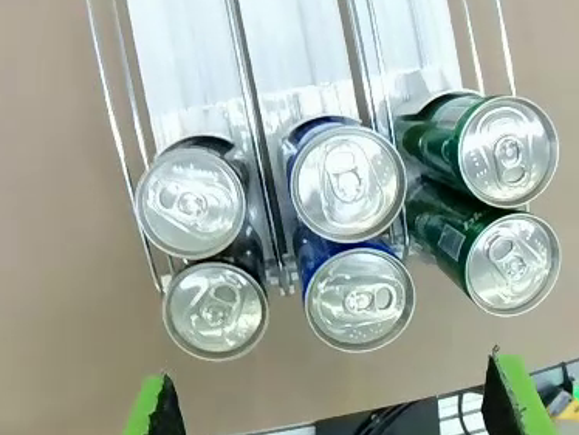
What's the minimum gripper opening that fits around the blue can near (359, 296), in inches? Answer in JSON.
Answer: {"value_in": 2.0}
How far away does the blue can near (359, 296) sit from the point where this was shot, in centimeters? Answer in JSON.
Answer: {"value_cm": 25.3}
